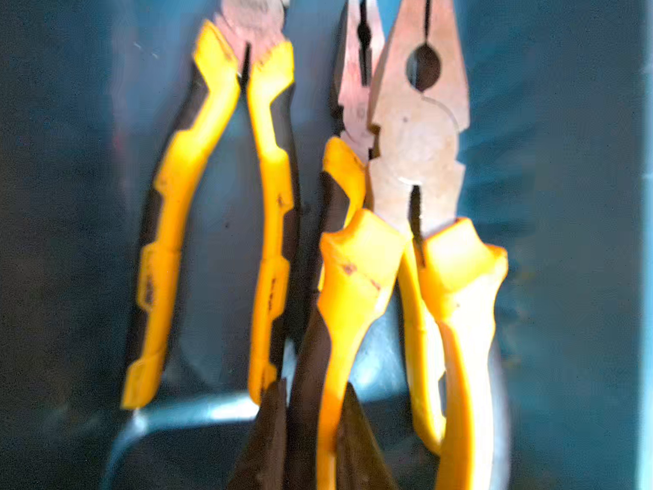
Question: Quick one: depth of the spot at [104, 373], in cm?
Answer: approximately 10cm

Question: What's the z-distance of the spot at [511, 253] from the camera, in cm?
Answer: approximately 11cm

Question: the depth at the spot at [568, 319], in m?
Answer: approximately 0.10m

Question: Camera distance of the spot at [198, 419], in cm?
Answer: approximately 11cm

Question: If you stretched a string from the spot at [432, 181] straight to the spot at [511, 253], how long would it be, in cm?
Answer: approximately 5cm

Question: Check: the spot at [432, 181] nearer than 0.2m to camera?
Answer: yep

